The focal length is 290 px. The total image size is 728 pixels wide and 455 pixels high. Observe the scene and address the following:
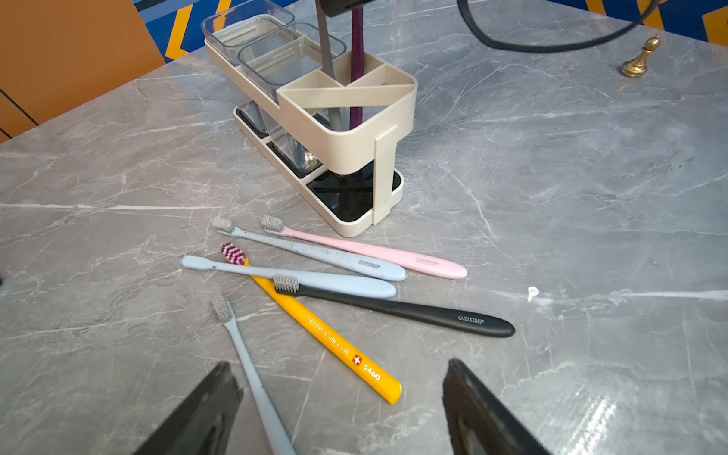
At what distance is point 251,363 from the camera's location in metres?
0.213

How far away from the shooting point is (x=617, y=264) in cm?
25.5

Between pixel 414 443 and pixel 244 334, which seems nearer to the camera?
pixel 414 443

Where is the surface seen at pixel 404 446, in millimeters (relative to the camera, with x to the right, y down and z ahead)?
(25, 129, 194)

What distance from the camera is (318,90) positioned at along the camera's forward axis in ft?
0.650

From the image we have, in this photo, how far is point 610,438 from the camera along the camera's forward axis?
198 millimetres

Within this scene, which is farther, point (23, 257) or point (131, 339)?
point (23, 257)

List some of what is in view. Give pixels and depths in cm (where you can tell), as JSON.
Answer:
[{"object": "holder", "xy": [357, 146], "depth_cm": 18.8}, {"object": "loose brushes", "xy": [329, 278], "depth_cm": 24.1}, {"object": "purple brush", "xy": [357, 47]}, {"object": "grey brush", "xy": [325, 43]}, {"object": "clear cups", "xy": [290, 56]}, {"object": "table", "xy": [607, 226], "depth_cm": 27.4}]

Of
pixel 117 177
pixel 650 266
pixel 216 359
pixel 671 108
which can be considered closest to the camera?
pixel 216 359

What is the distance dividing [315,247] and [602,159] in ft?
0.992

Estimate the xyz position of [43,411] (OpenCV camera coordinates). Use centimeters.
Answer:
(-23.4, 12.6, 19.9)

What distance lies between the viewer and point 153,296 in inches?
9.56

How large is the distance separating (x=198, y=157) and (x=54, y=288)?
17.7cm

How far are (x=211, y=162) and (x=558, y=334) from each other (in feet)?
1.196

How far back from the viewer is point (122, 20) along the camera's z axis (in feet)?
1.263

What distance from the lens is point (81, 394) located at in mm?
205

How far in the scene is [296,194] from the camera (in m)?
0.298

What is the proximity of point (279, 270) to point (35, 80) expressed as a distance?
0.456 meters
